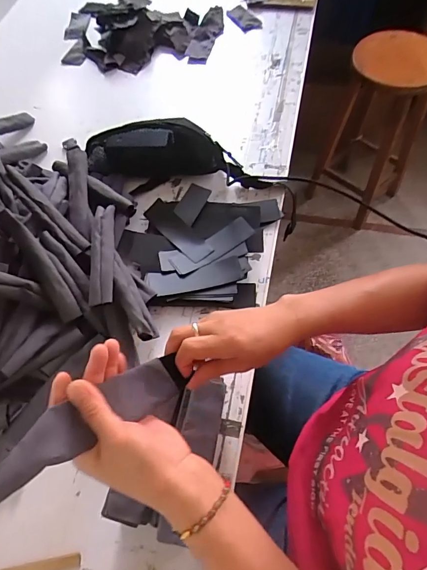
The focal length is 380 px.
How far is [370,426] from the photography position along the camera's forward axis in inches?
12.79

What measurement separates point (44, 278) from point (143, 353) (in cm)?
18.8

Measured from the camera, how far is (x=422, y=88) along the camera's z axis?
3.763 feet

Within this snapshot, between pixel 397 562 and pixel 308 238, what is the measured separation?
143.2 cm

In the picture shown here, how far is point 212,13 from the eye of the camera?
108.3 centimetres

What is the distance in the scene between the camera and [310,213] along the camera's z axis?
1767 mm

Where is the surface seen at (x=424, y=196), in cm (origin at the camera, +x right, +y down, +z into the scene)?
(94.5, -39.2, 171.0)

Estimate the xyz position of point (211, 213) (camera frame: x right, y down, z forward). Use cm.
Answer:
(-0.4, -13.3, 71.6)

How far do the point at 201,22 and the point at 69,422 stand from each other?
1.121 metres

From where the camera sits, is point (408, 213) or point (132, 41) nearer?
point (132, 41)

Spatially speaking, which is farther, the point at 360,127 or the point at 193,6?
the point at 360,127

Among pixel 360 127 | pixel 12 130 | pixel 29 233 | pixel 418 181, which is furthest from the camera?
pixel 418 181

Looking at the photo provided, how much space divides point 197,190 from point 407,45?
0.973 meters

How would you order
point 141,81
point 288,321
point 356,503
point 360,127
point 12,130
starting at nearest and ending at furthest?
point 356,503 → point 288,321 → point 12,130 → point 141,81 → point 360,127

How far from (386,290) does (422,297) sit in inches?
1.56

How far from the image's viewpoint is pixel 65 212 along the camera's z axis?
651mm

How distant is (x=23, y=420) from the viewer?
21.10 inches

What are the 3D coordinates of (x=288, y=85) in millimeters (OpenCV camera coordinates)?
(179, -473, 922)

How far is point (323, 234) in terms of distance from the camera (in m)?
1.618

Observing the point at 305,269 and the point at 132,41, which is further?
the point at 305,269

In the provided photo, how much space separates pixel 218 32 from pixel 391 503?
1.155 meters

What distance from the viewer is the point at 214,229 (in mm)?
690

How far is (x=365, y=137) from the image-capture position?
1611 mm
